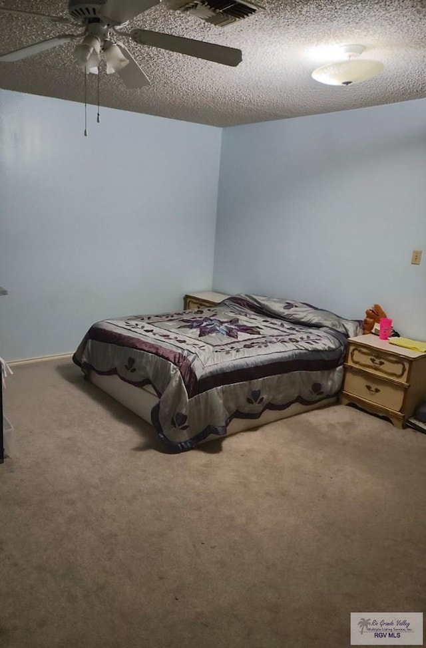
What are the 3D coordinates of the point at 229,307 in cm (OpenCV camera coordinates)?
(16, -16, 448)

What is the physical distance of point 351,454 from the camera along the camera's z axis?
115 inches

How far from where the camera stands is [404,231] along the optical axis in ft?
11.7

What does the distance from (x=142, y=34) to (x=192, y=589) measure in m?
2.15

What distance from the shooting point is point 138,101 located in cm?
387

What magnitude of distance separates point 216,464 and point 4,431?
46.4 inches

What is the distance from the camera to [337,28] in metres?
2.16

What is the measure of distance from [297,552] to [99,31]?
231cm

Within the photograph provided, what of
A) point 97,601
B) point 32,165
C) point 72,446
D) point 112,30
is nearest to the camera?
point 97,601

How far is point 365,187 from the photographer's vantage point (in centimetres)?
381

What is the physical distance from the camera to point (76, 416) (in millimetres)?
3248

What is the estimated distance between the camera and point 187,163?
16.0ft

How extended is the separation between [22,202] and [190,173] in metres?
1.73

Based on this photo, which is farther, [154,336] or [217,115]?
[217,115]

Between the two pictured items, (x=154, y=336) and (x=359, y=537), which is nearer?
(x=359, y=537)

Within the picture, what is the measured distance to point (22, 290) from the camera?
4117 millimetres

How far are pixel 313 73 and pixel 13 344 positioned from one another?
3.17 metres

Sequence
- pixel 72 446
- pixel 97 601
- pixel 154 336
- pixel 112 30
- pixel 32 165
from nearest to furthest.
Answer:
pixel 97 601 < pixel 112 30 < pixel 72 446 < pixel 154 336 < pixel 32 165

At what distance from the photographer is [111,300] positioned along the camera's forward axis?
185 inches

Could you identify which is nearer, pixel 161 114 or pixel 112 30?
pixel 112 30

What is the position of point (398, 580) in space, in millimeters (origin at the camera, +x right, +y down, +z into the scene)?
(744, 1030, 1931)

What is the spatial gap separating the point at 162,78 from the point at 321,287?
2.13m

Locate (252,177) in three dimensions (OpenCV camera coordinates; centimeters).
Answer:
(39, -146, 477)
